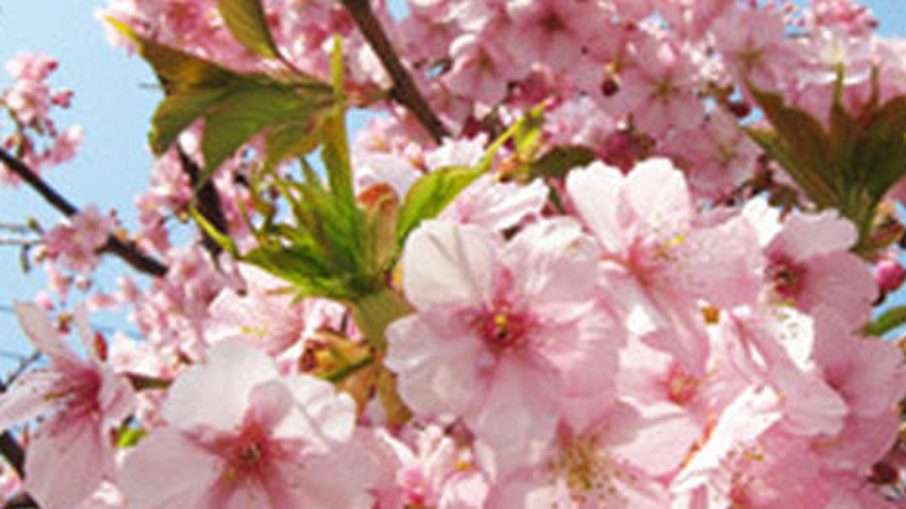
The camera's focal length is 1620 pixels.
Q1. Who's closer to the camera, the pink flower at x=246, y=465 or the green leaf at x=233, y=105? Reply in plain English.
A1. Should be the pink flower.

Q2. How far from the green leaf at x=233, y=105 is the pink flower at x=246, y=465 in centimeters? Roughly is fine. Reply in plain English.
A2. My estimate is 7 cm.

